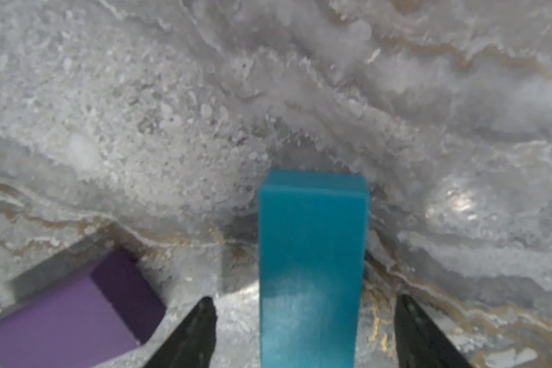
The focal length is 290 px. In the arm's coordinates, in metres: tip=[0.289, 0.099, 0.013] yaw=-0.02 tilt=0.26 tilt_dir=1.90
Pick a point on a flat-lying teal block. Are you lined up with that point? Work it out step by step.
Flat-lying teal block: pixel (310, 277)
Where the gripper would land: (310, 313)
Gap right in the image ≈ 0.001 m
Gap up in the image ≈ 0.020 m
Image right, in the arm's axes = (cos(yaw), sin(yaw)) = (cos(-0.02), sin(-0.02)) = (1.000, -0.020)
Image up, in the arm's axes = (-sin(yaw), cos(yaw)) = (0.020, 1.000)
Move = gap right * image right + gap up * image up = 0.001 * (1.000, -0.020) + 0.020 * (0.020, 1.000) = (0.001, 0.020) m
Goal = tip + move = (0.289, 0.099) + (0.001, 0.020) = (0.290, 0.119) m
Distance to move = sqrt(0.001^2 + 0.020^2) = 0.02002 m
Lined up (within 0.02 m)? 0.02002 >= 0.02, so no
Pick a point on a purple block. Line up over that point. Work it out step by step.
Purple block: pixel (67, 321)
Where the gripper would land: (310, 313)
Gap right in the image ≈ -0.081 m
Gap up in the image ≈ -0.004 m
Image right, in the arm's axes = (cos(yaw), sin(yaw)) = (cos(-0.02), sin(-0.02)) = (1.000, -0.020)
Image up, in the arm's axes = (-sin(yaw), cos(yaw)) = (0.020, 1.000)
Move = gap right * image right + gap up * image up = -0.081 * (1.000, -0.020) + (-0.004) * (0.020, 1.000) = (-0.081, -0.002) m
Goal = tip + move = (0.289, 0.099) + (-0.081, -0.002) = (0.208, 0.097) m
Distance to move = sqrt((-0.081)^2 + (-0.002)^2) = 0.081 m
Lined up to begin with (within 0.02 m)? 0.081 >= 0.02, so no
